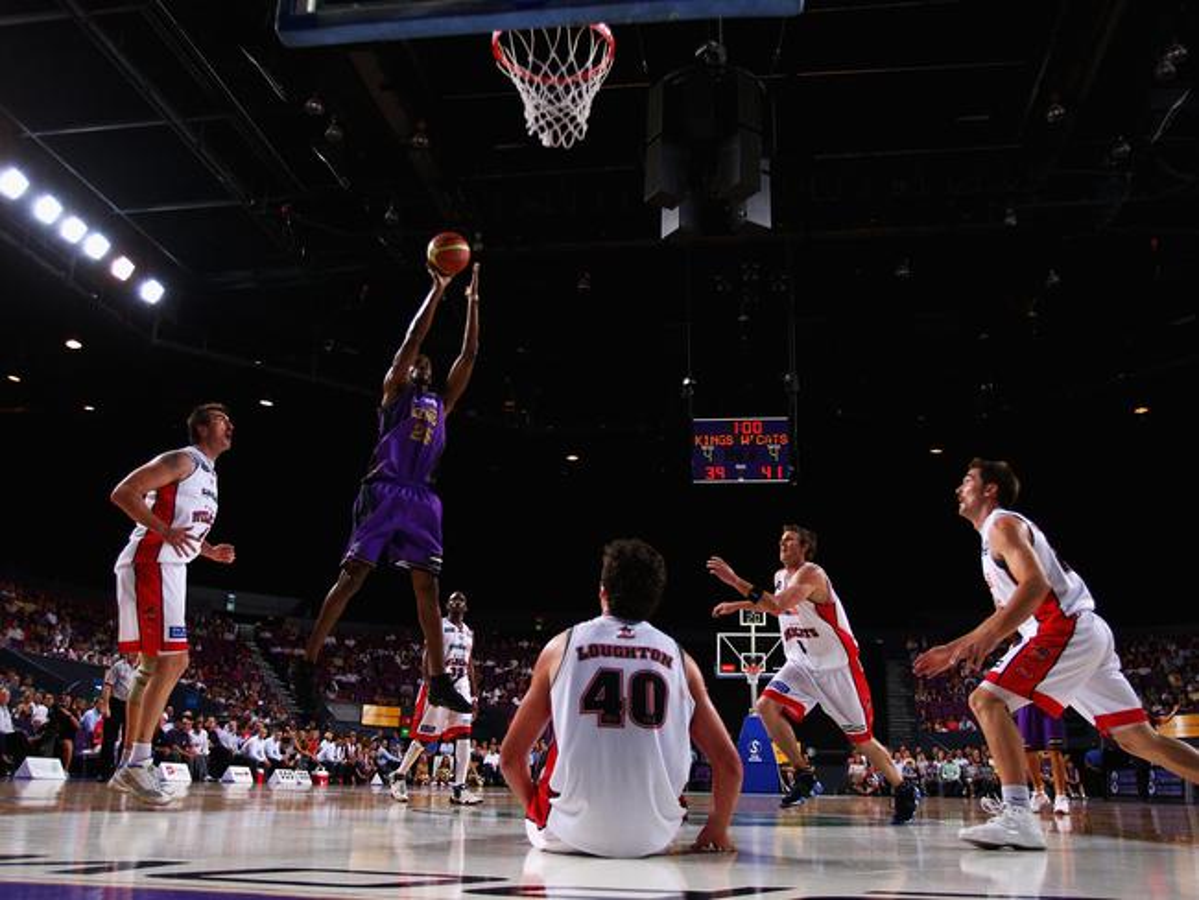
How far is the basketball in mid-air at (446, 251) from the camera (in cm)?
554.3
